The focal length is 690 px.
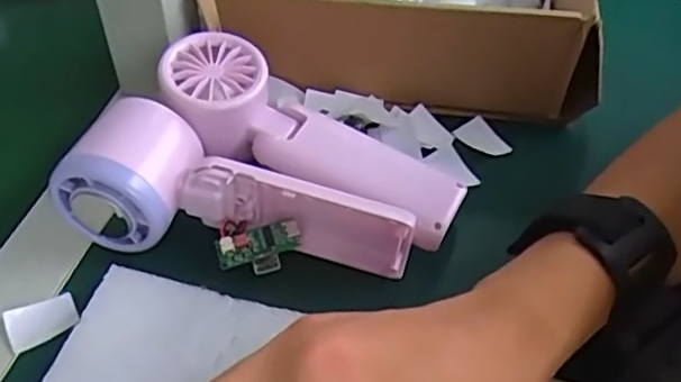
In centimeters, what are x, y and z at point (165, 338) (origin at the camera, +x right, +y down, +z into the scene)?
(-7.5, 6.3, 29.6)

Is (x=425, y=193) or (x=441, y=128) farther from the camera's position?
(x=441, y=128)

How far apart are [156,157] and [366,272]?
120mm

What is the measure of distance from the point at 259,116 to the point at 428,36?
0.100m

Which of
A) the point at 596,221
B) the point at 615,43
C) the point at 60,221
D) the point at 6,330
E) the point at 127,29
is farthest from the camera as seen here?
the point at 615,43

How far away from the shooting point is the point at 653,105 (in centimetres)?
72.9

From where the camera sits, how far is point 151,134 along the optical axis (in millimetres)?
342

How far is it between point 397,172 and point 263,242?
75 mm

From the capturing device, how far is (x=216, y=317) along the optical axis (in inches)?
11.99

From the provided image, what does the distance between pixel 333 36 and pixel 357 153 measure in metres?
0.072

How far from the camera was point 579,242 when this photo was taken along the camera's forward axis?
0.875 ft

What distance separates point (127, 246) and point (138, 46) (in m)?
0.120

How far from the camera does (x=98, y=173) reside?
0.997 ft

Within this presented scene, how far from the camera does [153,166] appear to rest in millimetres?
349

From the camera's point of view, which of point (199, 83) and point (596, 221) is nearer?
point (596, 221)

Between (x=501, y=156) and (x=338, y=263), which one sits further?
(x=501, y=156)

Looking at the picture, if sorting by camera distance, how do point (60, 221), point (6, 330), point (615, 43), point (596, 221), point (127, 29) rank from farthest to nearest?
point (615, 43) > point (127, 29) > point (60, 221) > point (6, 330) > point (596, 221)

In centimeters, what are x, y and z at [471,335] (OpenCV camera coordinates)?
(4.5, 4.9, 23.6)

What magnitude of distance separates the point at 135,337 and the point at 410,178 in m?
0.150

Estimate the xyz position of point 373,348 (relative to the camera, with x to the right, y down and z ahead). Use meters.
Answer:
(0.010, 0.050, 0.219)

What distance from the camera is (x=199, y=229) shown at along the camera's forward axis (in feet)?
1.106

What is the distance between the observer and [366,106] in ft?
1.319

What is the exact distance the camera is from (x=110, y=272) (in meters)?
0.317
